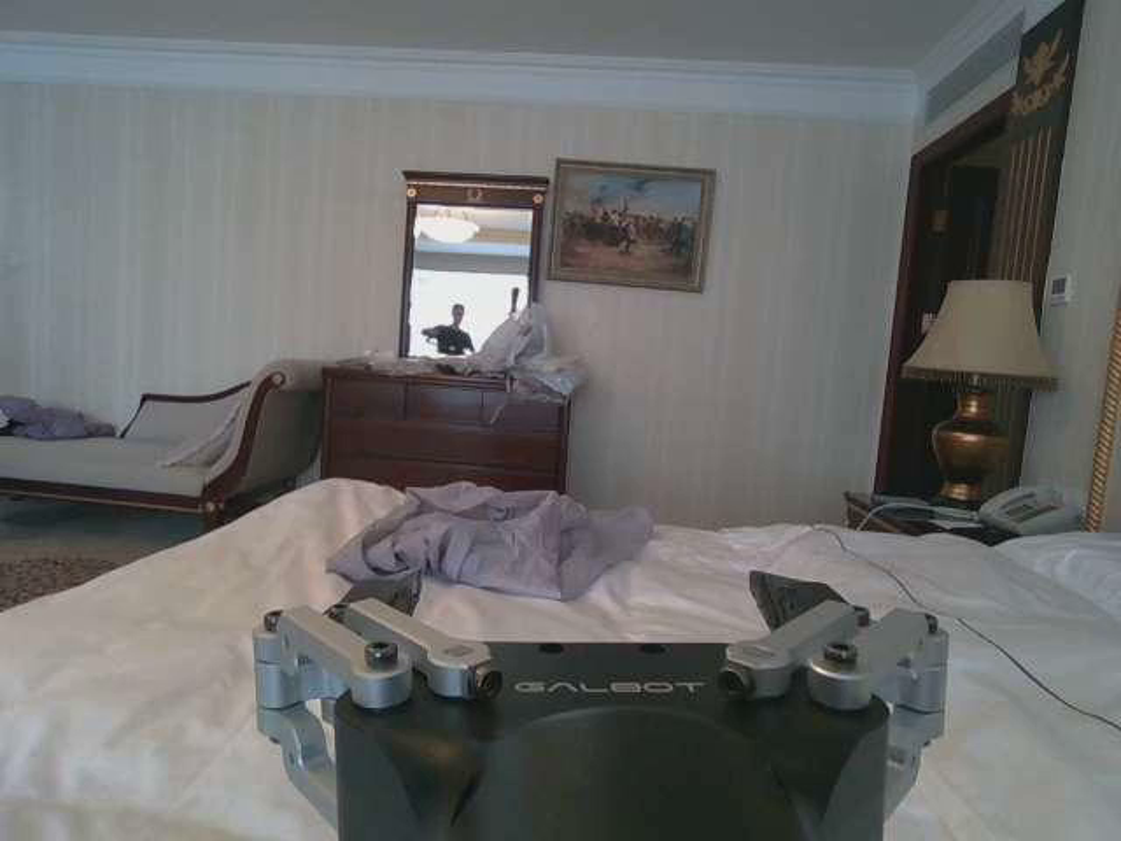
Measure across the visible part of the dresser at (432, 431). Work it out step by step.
True span ≈ 112.5 cm
Opposite edges: (324, 423), (565, 441)
Span in the image = √((565 − 324)² + (441 − 423)²) = 242 px
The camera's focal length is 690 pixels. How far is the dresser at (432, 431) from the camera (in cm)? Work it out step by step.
Depth = focal length × true span ÷ span in the image = 690 × 112.5 ÷ 242 = 320.8 cm
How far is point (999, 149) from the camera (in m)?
2.910
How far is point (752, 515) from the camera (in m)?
3.577
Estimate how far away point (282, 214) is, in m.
3.625
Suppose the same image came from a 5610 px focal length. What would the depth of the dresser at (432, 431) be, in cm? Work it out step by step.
Depth = focal length × true span ÷ span in the image = 5610 × 112.5 ÷ 242 = 2608.0 cm
